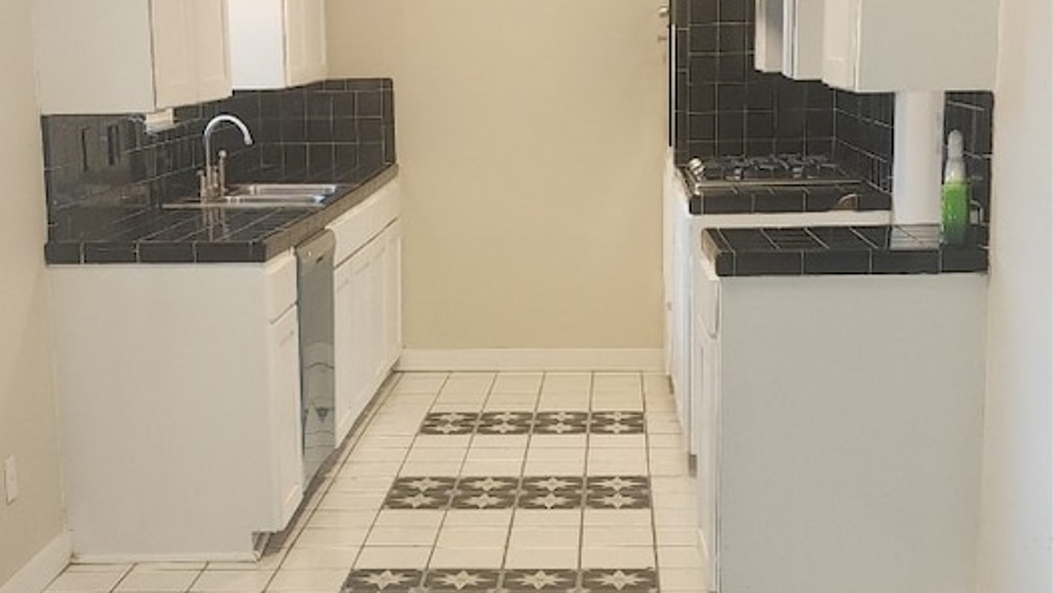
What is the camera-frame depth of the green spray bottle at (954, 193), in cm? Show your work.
Edges: (956, 129), (955, 244)
Actual size across the line of sight ≈ 26.7 cm
Size in pixels = √((956 - 955)² + (244 - 129)²) = 115 px
Focal length ≈ 1790 px
Depth = focal length × actual size / size in pixels = 1790 × 26.7 / 115 = 415.6 cm
